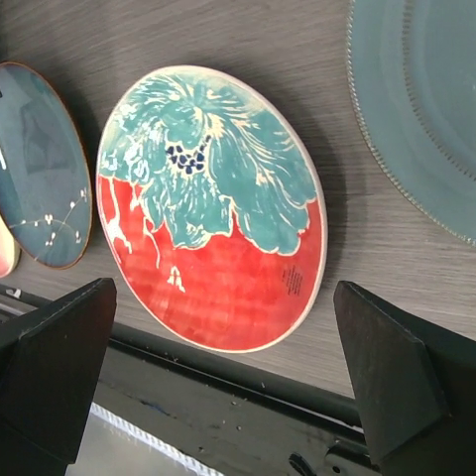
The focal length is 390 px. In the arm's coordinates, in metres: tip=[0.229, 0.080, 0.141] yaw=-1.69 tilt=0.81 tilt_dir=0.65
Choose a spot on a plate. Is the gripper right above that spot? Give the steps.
Plate: pixel (210, 200)
Spot straight below the gripper: (327, 225)
Gap right in the picture ≈ -0.100 m
Gap up in the picture ≈ -0.004 m
Picture right, in the arm's axes = (cos(yaw), sin(yaw)) = (cos(-1.69), sin(-1.69)) = (-0.119, -0.993)
Picture up, in the arm's axes = (-sin(yaw), cos(yaw)) = (0.993, -0.119)
Move = gap right * picture right + gap up * picture up = -0.100 * (-0.119, -0.993) + (-0.004) * (0.993, -0.119) = (0.008, 0.100) m
Goal = tip + move = (0.229, 0.080) + (0.008, 0.100) = (0.237, 0.180) m
Length of the move = sqrt(0.008^2 + 0.100^2) = 0.100 m
Lined up (within 0.02 m)? 0.100 >= 0.02, so no
